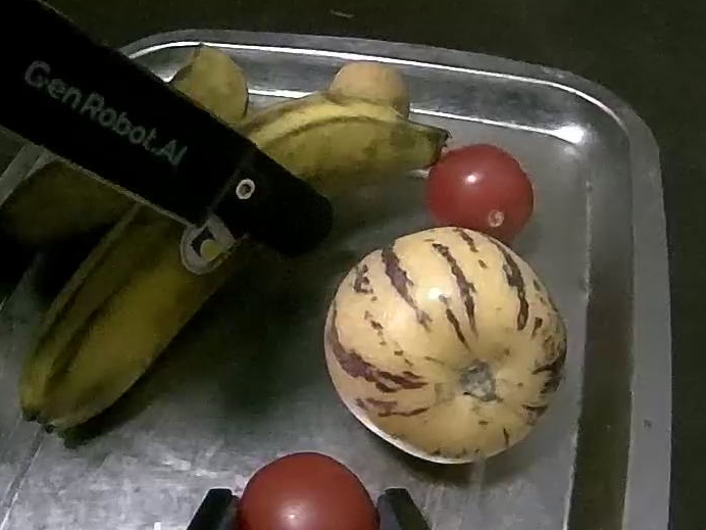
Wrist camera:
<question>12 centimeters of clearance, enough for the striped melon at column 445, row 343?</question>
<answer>Yes.</answer>
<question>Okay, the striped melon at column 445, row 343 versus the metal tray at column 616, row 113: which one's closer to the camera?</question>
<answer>striped melon</answer>
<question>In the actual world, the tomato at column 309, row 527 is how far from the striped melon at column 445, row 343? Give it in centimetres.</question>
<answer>4.5</answer>
